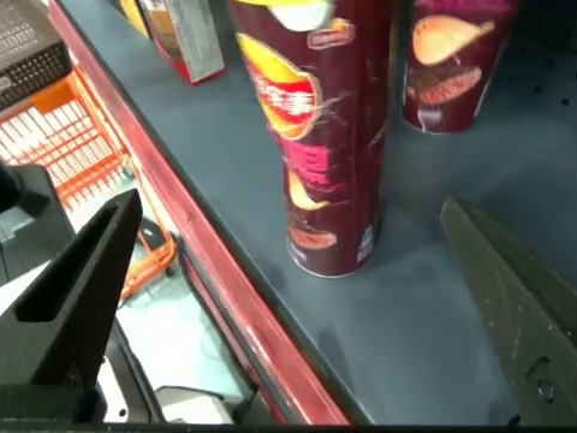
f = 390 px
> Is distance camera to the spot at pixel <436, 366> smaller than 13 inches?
Yes
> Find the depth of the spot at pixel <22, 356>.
2.6 inches
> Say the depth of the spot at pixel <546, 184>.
12.4 inches
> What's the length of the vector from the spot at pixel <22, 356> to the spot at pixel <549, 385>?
3.9 inches
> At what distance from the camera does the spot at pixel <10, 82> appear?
26.5 inches
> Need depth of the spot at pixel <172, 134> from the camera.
15.6 inches
